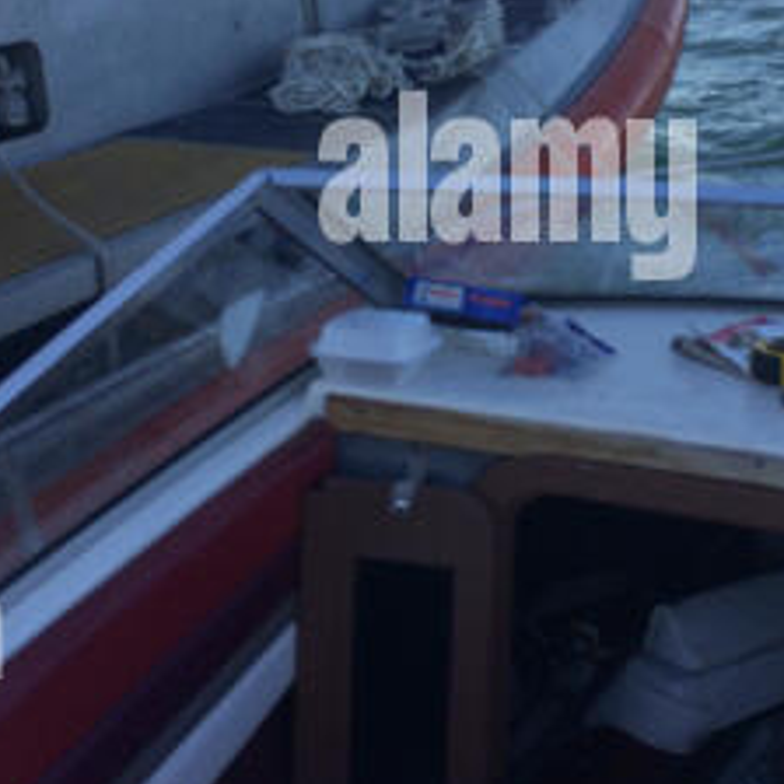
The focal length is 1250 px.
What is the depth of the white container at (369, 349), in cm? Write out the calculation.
Edge pixels: (316, 338), (439, 347)
Actual size ≈ 22.2 cm
Size in pixels = √((439 - 316)² + (347 - 338)²) = 123 px
Depth = focal length · actual size / size in pixels = 1250 · 22.2 / 123 = 225.6 cm
